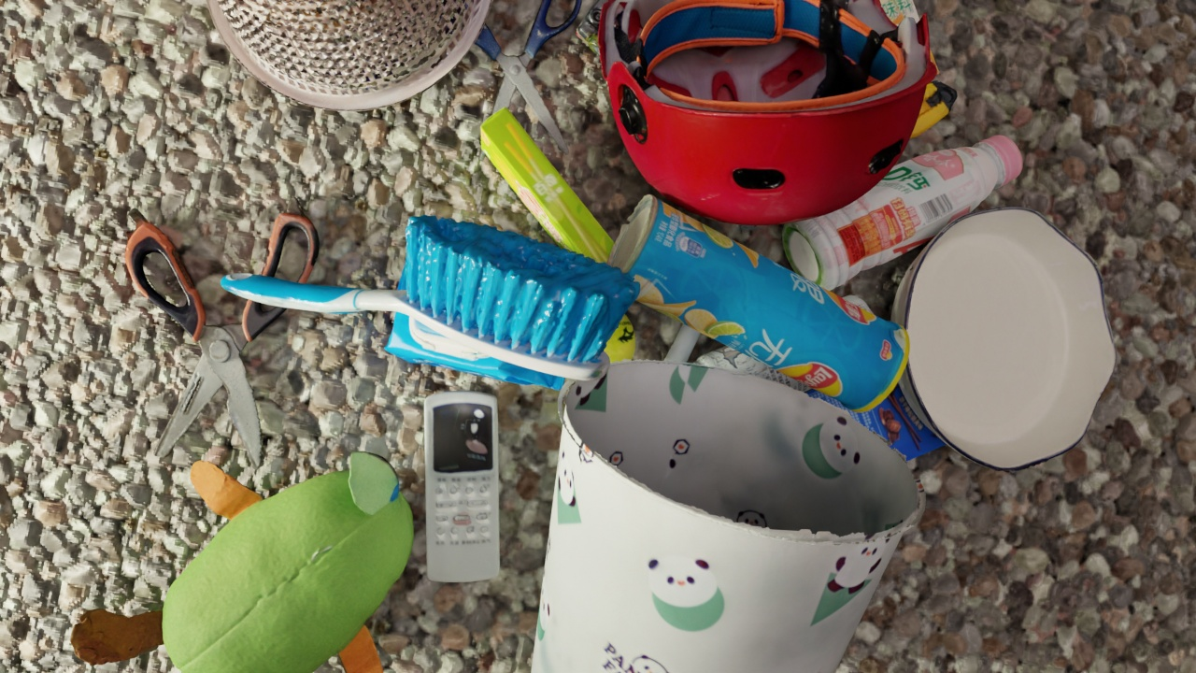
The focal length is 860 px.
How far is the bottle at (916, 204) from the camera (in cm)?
68.9
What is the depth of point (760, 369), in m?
0.652
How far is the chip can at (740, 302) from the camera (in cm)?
59.9
